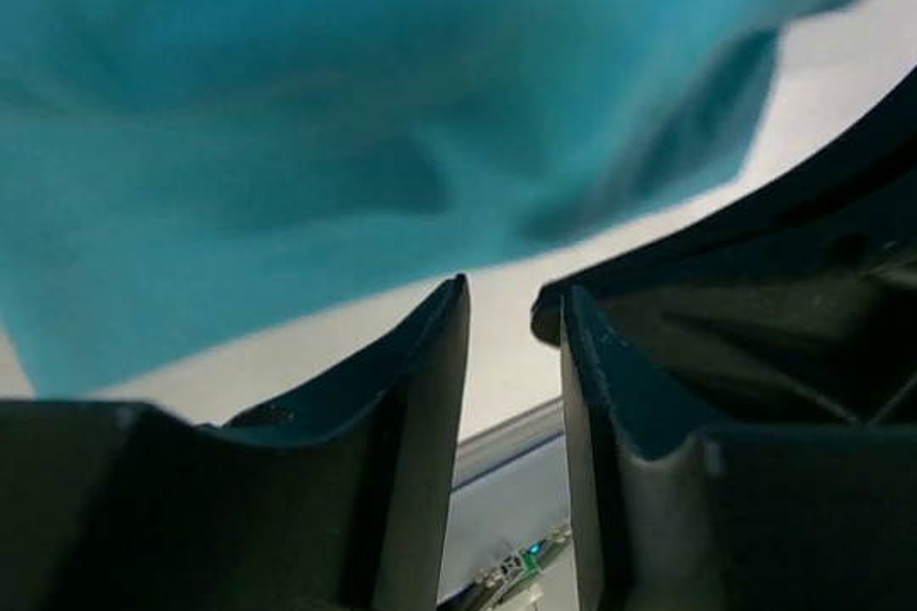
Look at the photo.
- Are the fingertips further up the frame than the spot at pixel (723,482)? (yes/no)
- yes
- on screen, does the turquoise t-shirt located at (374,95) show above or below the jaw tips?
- above
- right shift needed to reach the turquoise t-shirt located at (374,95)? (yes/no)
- no
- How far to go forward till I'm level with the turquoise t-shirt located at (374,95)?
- 0.02 meters
